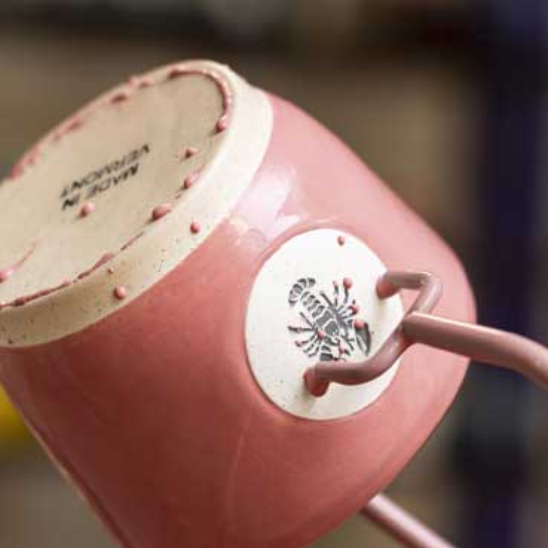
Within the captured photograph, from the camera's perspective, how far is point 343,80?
9.38 ft

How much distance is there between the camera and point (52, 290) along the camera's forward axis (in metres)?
0.46

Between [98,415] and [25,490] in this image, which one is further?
[25,490]

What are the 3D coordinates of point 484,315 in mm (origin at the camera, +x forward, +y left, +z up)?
(2641, -337, -66)

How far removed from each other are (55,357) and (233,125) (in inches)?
3.3

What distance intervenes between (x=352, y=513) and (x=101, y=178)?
125mm

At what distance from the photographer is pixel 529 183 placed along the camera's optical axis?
2721mm

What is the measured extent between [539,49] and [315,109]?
403 millimetres

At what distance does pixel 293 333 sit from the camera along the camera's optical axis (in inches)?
18.4

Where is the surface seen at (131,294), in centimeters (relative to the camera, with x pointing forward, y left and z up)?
(45, 4, -1)

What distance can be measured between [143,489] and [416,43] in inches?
87.5

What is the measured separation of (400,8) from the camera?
2.67 meters

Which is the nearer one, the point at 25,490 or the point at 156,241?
the point at 156,241

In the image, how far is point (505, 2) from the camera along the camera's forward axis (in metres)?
2.74

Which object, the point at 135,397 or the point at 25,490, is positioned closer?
the point at 135,397

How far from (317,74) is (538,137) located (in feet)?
1.29

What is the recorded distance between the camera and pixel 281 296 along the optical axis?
469 mm

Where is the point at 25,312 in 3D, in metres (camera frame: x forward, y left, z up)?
(0.47, 0.07, -0.01)

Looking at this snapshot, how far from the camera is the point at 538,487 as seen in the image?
2.62 meters

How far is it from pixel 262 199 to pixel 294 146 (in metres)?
0.03

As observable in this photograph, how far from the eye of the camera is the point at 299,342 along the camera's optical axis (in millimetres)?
469
